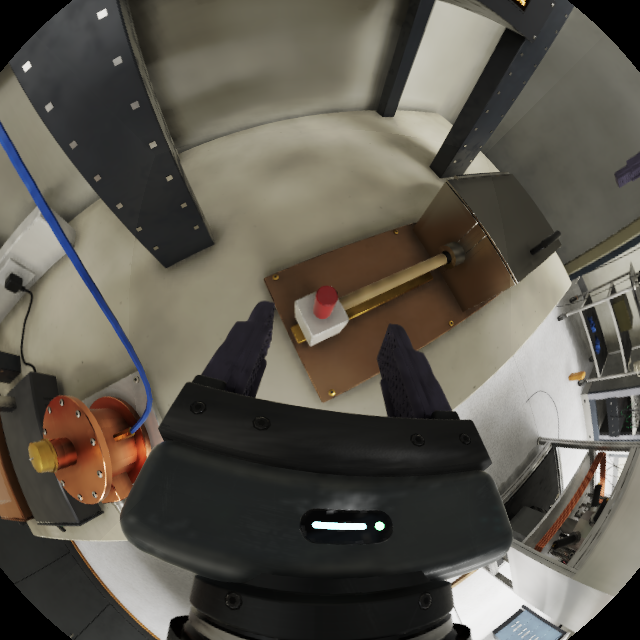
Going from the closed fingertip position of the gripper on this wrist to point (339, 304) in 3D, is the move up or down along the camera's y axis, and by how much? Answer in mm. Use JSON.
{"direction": "up", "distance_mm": 23}

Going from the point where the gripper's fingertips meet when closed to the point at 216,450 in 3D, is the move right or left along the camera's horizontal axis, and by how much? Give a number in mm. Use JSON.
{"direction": "left", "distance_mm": 30}

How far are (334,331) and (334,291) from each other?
2.70 inches

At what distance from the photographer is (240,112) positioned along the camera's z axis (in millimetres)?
359

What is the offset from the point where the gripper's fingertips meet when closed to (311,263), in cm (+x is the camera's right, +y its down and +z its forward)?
(-1.7, -8.1, 15.8)

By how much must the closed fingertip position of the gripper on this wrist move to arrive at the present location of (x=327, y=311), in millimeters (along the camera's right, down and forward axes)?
(1, -15, 51)

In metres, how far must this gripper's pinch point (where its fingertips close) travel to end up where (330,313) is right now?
0.07

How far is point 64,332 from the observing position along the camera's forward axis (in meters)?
0.26

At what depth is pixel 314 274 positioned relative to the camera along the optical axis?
30.7 centimetres

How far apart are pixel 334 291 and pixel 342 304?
0.157ft

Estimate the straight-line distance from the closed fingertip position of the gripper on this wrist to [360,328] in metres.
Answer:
0.15

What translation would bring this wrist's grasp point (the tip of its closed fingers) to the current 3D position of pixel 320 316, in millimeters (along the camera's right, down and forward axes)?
(-5, -11, 66)

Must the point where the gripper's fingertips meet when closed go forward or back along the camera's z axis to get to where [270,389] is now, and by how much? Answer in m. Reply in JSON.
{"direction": "forward", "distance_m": 0.122}

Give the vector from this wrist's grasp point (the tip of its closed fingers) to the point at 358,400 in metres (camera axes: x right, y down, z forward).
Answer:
(0.041, 0.090, 0.128)

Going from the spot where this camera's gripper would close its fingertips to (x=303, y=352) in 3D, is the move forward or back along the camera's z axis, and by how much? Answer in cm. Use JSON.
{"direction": "forward", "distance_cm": 12.7}

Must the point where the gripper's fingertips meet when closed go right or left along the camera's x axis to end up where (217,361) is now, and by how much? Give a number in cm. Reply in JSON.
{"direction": "left", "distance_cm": 4.5}

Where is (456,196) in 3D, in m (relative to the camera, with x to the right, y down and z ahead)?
(0.163, -0.148, 0.234)

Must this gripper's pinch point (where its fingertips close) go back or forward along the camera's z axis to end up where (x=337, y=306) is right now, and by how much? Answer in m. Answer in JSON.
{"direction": "forward", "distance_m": 0.080}

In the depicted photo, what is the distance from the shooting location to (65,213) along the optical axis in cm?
29.2

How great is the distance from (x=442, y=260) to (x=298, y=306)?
18.5 centimetres
